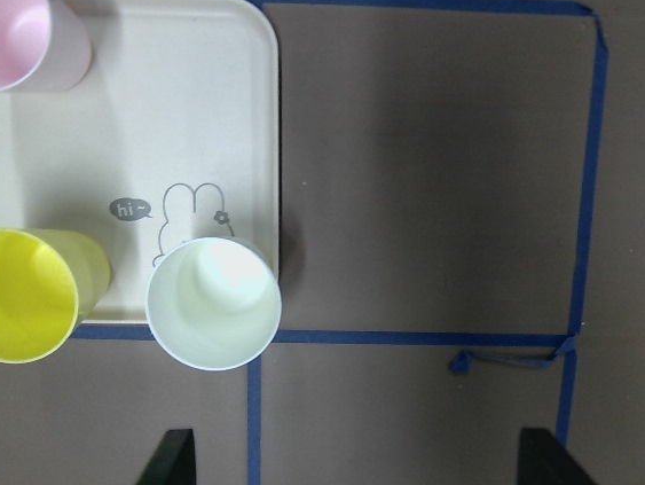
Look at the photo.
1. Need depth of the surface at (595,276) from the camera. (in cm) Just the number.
39.9
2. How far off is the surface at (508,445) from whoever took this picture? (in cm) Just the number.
41.6
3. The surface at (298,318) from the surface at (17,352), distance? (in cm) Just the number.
18.1
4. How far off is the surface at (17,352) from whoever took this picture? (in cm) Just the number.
31.4
